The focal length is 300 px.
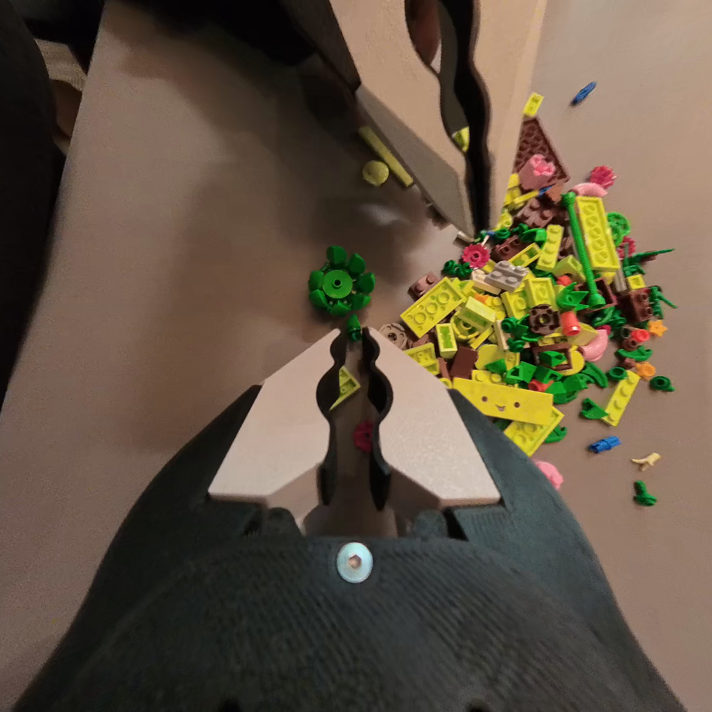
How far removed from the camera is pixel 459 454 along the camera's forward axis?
7.3 cm

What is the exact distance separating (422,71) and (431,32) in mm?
67

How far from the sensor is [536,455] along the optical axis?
15.6cm

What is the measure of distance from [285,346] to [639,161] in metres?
0.253

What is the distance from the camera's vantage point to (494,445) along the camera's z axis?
0.075 m

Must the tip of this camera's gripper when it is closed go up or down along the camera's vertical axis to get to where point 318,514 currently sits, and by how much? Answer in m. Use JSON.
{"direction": "down", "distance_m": 0.092}

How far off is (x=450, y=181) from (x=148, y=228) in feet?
0.543

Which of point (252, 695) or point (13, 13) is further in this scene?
point (13, 13)

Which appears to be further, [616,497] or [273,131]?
[273,131]

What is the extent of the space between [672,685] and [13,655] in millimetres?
296

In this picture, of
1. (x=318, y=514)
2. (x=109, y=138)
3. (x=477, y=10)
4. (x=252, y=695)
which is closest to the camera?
(x=252, y=695)

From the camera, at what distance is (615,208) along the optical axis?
0.185 metres

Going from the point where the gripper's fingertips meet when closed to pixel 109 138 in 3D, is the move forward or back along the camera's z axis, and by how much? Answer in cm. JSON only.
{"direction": "forward", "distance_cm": 2.7}

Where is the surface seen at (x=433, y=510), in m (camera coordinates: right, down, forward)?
(0.016, 0.032, 0.063)

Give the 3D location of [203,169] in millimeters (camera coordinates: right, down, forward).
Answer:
(-91, -112, 179)

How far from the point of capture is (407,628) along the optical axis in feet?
0.140

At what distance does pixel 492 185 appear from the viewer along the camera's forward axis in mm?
106

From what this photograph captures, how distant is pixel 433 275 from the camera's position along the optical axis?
16.6 cm

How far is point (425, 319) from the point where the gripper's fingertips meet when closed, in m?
0.037

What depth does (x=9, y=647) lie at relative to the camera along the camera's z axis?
130 millimetres

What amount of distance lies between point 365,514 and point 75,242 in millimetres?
216

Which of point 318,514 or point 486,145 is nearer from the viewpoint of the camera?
point 486,145

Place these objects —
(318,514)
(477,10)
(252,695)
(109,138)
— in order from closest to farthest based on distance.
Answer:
(252,695)
(477,10)
(318,514)
(109,138)

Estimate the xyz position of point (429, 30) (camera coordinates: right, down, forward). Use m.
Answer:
(0.032, -0.143, 0.131)

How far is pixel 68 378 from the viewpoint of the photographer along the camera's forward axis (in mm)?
153

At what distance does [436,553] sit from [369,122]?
131mm

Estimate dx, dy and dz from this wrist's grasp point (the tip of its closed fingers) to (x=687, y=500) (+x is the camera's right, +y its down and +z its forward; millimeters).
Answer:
(171, 89, 1)
